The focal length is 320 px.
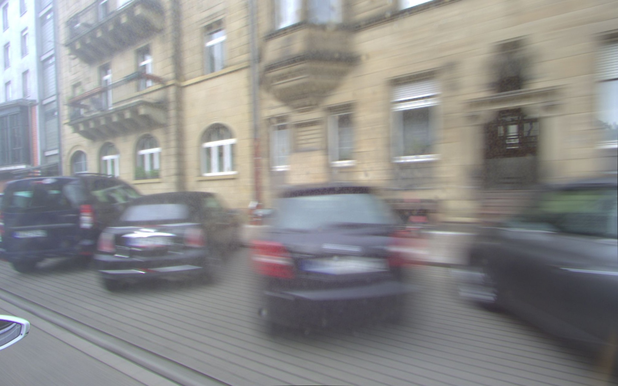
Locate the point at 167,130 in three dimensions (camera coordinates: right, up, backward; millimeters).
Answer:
(-5817, 2681, -12940)

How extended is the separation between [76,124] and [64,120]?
5.27 m

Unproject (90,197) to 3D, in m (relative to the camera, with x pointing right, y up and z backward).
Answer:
(-4.20, 0.02, -6.06)

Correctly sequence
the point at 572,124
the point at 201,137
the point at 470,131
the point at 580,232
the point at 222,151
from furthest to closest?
the point at 222,151
the point at 201,137
the point at 470,131
the point at 572,124
the point at 580,232

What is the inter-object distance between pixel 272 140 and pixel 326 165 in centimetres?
241

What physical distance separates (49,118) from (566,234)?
27.3m

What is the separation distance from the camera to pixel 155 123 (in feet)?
43.8

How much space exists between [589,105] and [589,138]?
0.62 meters

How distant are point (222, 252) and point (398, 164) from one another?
5.03m

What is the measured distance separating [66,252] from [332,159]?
672cm

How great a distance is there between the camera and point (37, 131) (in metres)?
21.2

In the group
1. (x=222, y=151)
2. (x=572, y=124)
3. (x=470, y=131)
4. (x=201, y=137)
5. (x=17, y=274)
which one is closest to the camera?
(x=17, y=274)

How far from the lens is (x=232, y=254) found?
6901 millimetres

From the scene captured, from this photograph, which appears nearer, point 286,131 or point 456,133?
point 456,133

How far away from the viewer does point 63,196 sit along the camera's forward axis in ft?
19.0

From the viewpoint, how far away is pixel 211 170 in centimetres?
1265

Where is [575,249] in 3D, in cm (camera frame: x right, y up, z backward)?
(198, -36, -236)

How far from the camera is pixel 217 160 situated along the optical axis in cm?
1236

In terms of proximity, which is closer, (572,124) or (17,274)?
(17,274)

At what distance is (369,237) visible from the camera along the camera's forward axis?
2.75 m

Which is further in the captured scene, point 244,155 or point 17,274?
point 244,155

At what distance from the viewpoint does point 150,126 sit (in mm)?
13372

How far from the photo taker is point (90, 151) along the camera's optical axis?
649 inches
